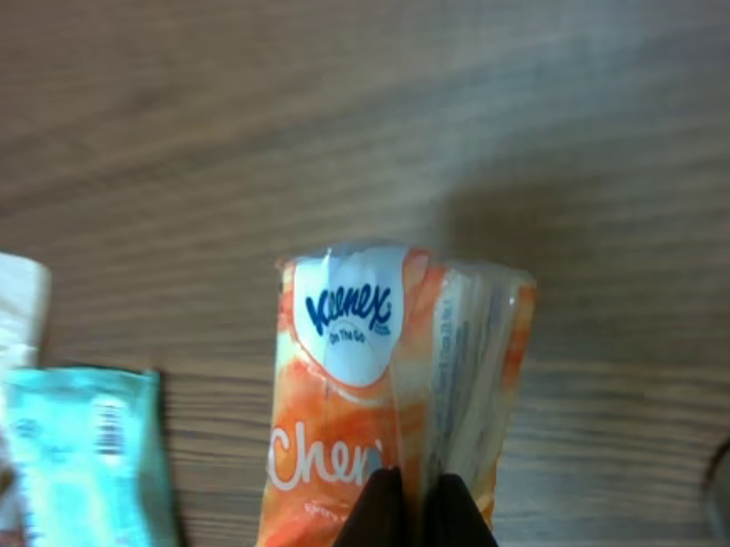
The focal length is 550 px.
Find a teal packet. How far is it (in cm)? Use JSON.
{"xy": [86, 451], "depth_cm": 25.8}
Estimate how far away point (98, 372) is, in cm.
26.4
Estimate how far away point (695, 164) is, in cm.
19.5
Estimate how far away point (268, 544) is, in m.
0.110
